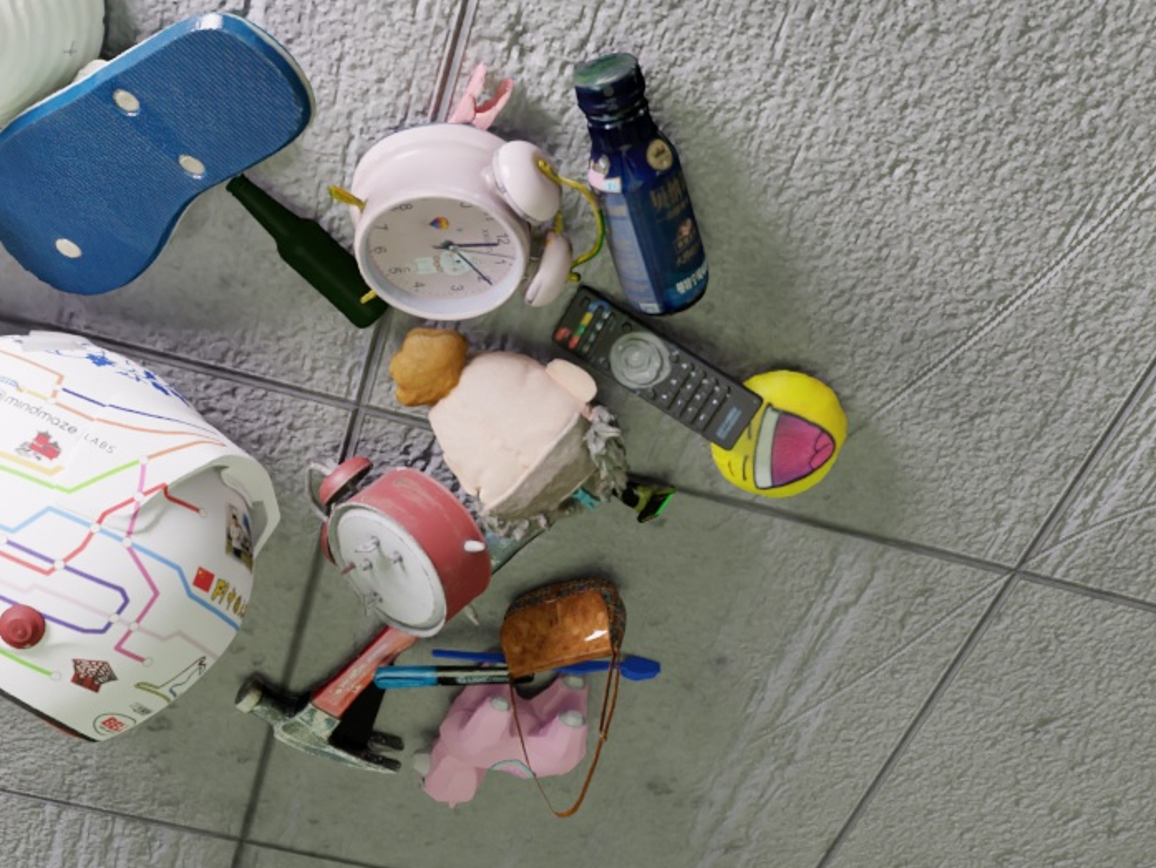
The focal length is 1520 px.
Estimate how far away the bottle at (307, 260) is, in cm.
95.2
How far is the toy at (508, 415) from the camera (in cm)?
100.6
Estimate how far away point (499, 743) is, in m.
1.18
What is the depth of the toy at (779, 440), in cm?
103.1
